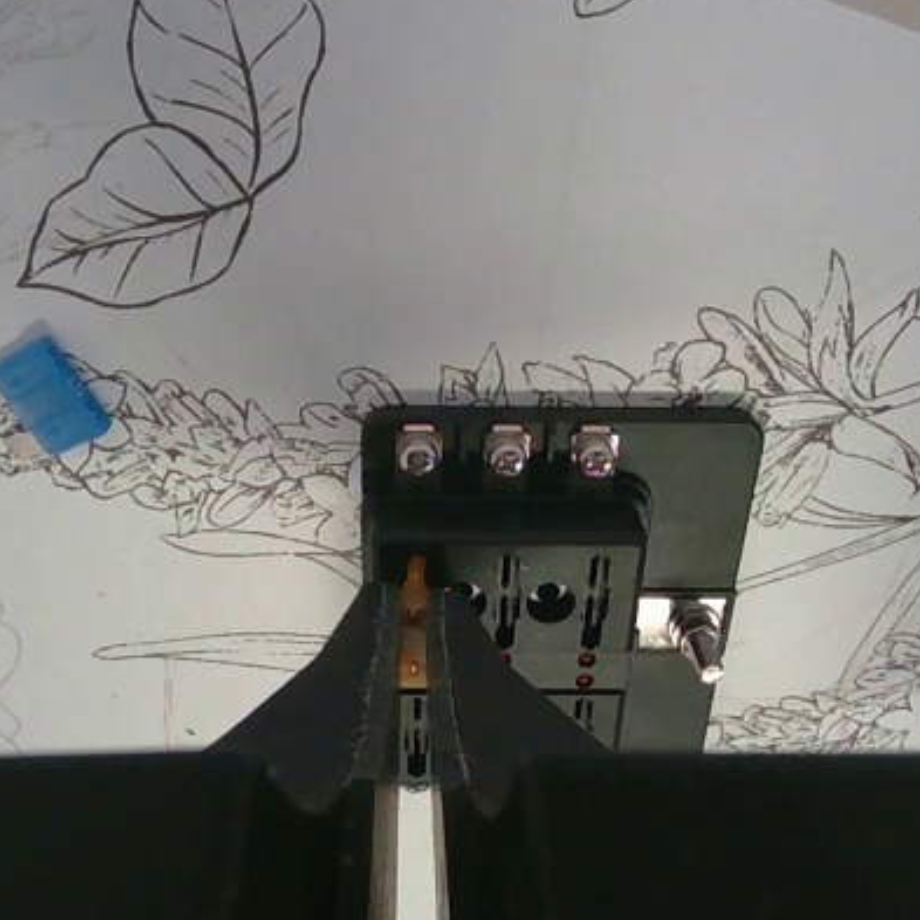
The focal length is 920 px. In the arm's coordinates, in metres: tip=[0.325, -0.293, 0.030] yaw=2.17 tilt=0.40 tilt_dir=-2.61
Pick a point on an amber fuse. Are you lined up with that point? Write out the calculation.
Amber fuse: pixel (415, 591)
Where the gripper would land: (389, 525)
Offset right in the image ~ 0.004 m
Offset up in the image ~ 0.007 m (measured parallel to the ground, though from here the point appears below the landing spot)
Image right, in the arm's axes = (cos(yaw), sin(yaw)) = (cos(2.17), sin(2.17)) = (-0.564, 0.826)
Image up, in the arm's axes = (-sin(yaw), cos(yaw)) = (-0.826, -0.564)
Move = offset right * image right + offset up * image up = 0.004 * (-0.564, 0.826) + 0.007 * (-0.826, -0.564) = (-0.008, -0.001) m
New position = tip + move = (0.325, -0.293) + (-0.008, -0.001) = (0.317, -0.294) m
Length of the move = sqrt((-0.008)**2 + (-0.001)**2) = 0.008 m
Lined up (within 0.02 m)? 0.008 < 0.02, so yes
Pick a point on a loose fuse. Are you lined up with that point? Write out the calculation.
Loose fuse: pixel (47, 392)
Where the gripper would land: (389, 525)
Offset right in the image ~ -0.058 m
Offset up in the image ~ 0.028 m
Image right, in the arm's axes = (cos(yaw), sin(yaw)) = (cos(2.17), sin(2.17)) = (-0.564, 0.826)
Image up, in the arm's axes = (-sin(yaw), cos(yaw)) = (-0.826, -0.564)
Move = offset right * image right + offset up * image up = -0.058 * (-0.564, 0.826) + 0.028 * (-0.826, -0.564) = (0.010, -0.064) m
New position = tip + move = (0.325, -0.293) + (0.010, -0.064) = (0.335, -0.357) m
Length of the move = sqrt(0.010**2 + (-0.064)**2) = 0.065 m
Lined up (within 0.02 m)? 0.065 >= 0.02, so no
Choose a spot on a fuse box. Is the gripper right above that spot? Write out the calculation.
Fuse box: pixel (698, 478)
Where the gripper would land: (389, 525)
Offset right in the image ~ 0.055 m
Offset up in the image ~ 0.012 m
Image right, in the arm's axes = (cos(yaw), sin(yaw)) = (cos(2.17), sin(2.17)) = (-0.564, 0.826)
Image up, in the arm's axes = (-sin(yaw), cos(yaw)) = (-0.826, -0.564)
Move = offset right * image right + offset up * image up = 0.055 * (-0.564, 0.826) + 0.012 * (-0.826, -0.564) = (-0.041, 0.039) m
New position = tip + move = (0.325, -0.293) + (-0.041, 0.039) = (0.284, -0.254) m
Length of the move = sqrt((-0.041)**2 + 0.039**2) = 0.057 m
Lined up (within 0.02 m)? 0.057 >= 0.02, so no
